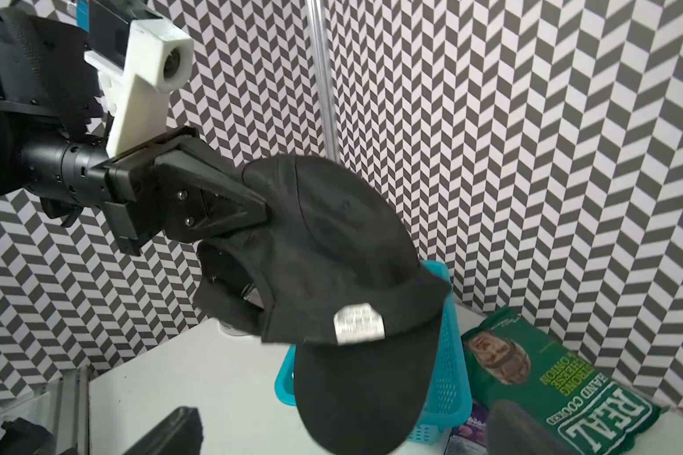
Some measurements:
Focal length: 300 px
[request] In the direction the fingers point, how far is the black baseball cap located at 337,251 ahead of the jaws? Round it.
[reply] About 0.10 metres along the axis.
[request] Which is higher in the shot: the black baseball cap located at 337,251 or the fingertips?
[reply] In the shot, the black baseball cap located at 337,251 appears higher than the fingertips.
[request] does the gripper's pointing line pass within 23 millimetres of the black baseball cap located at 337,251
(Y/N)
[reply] Y
